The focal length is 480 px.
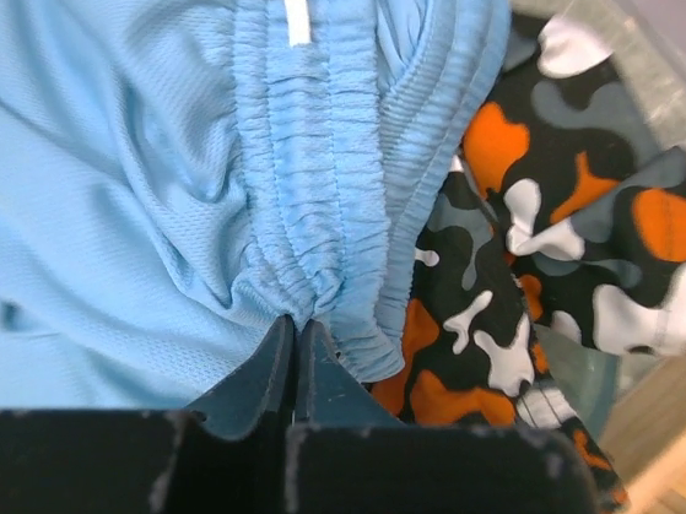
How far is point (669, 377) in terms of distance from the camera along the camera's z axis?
27.2 centimetres

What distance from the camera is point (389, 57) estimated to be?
0.15m

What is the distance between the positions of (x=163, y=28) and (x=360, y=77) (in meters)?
0.06

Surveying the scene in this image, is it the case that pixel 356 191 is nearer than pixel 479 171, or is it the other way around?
pixel 356 191

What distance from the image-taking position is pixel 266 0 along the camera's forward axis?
0.488 feet

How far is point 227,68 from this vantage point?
0.15 metres

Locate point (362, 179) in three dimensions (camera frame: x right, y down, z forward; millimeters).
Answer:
(6, -23, 146)

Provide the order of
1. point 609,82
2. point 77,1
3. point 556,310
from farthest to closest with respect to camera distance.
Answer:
point 556,310, point 609,82, point 77,1

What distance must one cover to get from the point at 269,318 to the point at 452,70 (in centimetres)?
10.1

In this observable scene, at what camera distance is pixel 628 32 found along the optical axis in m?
0.29

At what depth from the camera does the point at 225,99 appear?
14.7cm

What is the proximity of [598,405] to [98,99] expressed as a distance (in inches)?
8.62

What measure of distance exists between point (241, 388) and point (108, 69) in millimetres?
114

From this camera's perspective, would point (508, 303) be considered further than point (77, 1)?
Yes

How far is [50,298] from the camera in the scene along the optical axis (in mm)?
154

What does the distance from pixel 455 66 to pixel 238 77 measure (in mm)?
72

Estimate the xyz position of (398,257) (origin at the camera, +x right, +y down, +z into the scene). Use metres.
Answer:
(0.019, 0.000, 0.164)

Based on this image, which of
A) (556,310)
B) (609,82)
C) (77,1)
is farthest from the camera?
(556,310)

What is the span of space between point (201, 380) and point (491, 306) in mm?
111

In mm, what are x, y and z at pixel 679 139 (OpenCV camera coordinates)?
(200, -70, 295)

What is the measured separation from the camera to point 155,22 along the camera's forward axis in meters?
0.14

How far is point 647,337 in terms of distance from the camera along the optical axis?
0.18 metres
